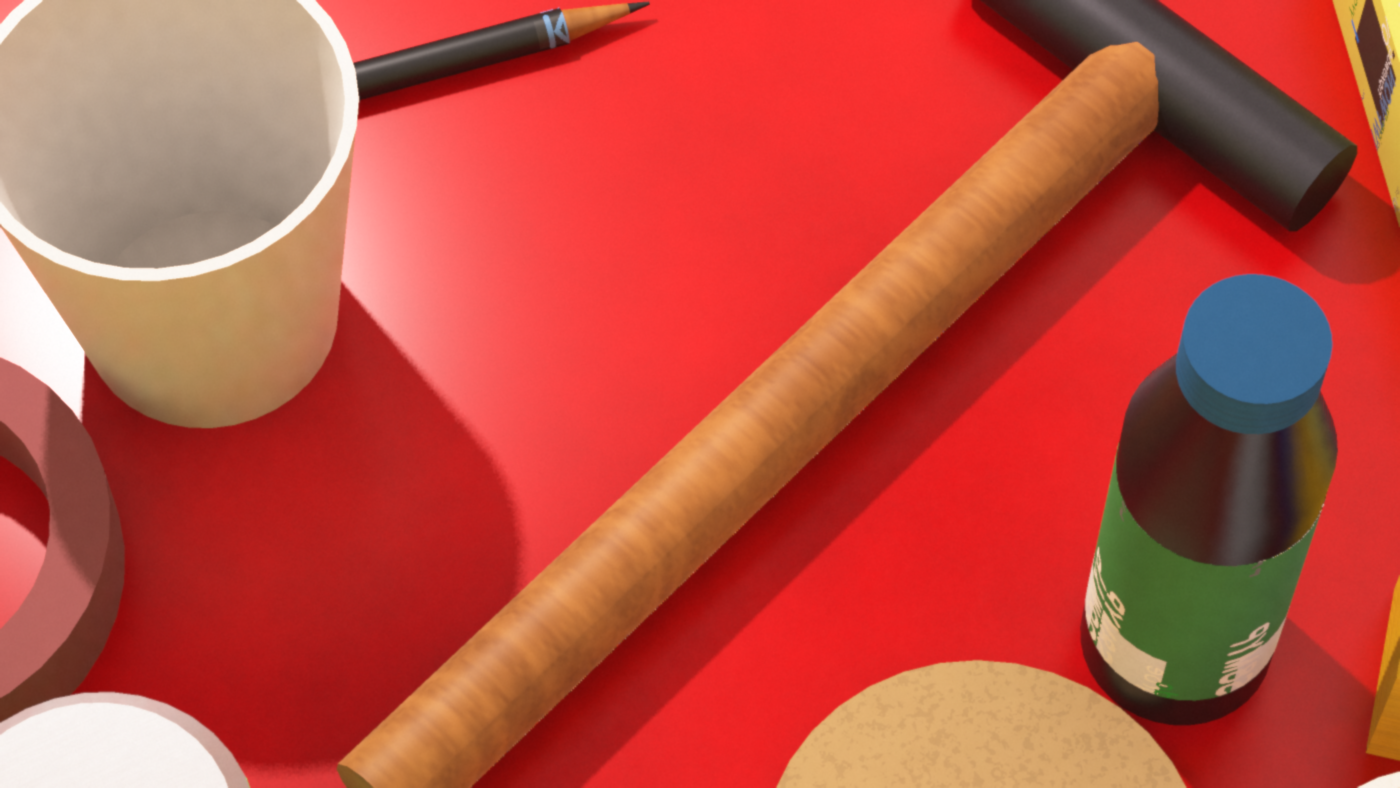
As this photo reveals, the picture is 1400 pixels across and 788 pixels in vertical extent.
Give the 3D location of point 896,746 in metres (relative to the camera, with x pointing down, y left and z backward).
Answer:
(0.082, -0.046, -0.827)

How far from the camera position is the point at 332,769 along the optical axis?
829mm

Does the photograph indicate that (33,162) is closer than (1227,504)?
No

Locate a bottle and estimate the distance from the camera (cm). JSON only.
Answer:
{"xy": [1212, 505], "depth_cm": 74.0}

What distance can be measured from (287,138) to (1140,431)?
0.768ft

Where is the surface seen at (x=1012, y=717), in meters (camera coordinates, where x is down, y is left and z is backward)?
(0.075, -0.073, -0.830)

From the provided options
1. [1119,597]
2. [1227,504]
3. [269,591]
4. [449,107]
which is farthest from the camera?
[449,107]

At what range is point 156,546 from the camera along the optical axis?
2.810ft

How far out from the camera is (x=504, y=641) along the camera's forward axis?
816 millimetres

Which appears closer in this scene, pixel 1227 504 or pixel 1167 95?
pixel 1227 504

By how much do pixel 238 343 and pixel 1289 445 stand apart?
0.813 ft

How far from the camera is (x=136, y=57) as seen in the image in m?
0.848

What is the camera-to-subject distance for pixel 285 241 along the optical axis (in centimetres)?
79.1

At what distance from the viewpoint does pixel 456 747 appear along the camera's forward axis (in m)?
0.806

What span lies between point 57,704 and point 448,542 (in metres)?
0.167

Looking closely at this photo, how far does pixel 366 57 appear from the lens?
0.923 meters

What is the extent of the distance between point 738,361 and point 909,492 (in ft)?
0.180

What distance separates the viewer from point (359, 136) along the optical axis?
91.2cm
